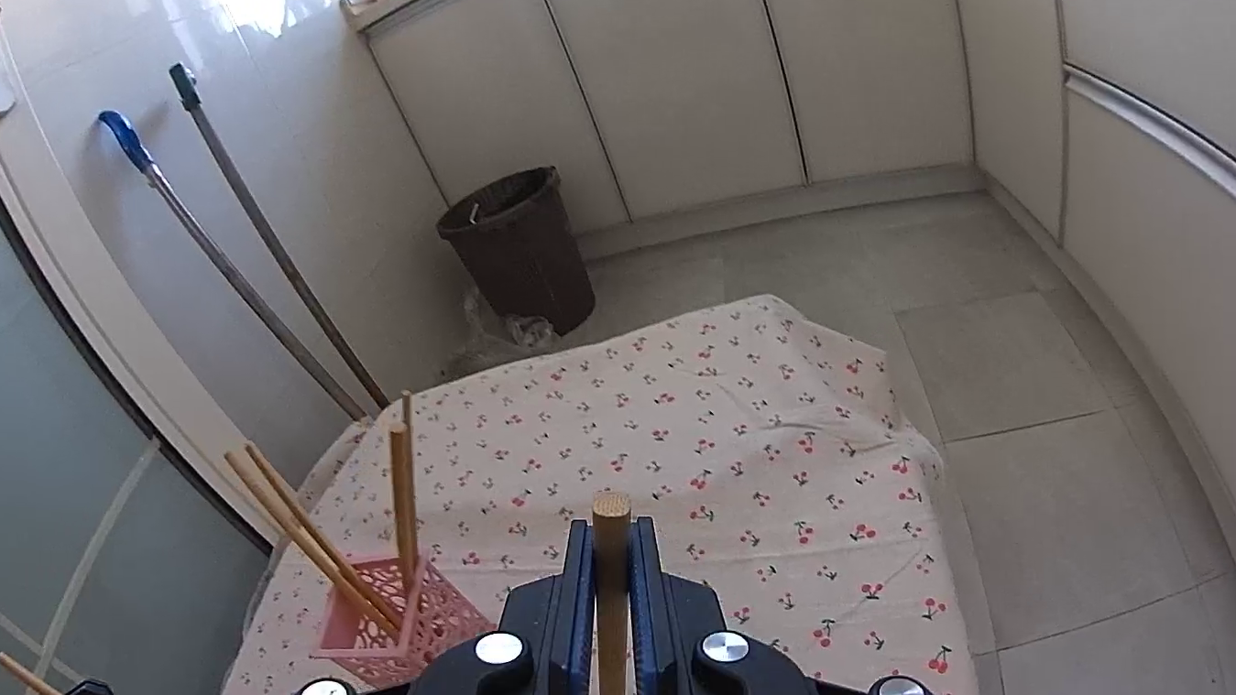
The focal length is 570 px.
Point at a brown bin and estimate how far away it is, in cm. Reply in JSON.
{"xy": [521, 249], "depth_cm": 100.0}
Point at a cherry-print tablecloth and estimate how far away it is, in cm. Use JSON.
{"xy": [760, 455], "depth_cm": 41.2}
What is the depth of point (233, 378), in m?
0.639
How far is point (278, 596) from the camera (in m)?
0.482
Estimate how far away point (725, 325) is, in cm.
54.4
